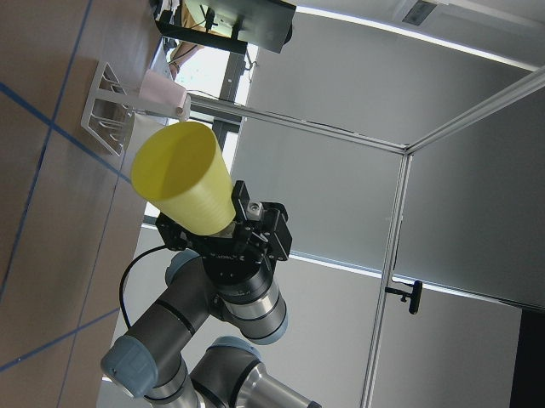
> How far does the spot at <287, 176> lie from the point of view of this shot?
about 268 centimetres
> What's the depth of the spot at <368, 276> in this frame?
about 253 centimetres
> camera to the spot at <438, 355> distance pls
about 257 centimetres
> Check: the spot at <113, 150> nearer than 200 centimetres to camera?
yes
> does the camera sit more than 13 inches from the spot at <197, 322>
yes
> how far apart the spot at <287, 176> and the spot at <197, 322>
about 210 centimetres
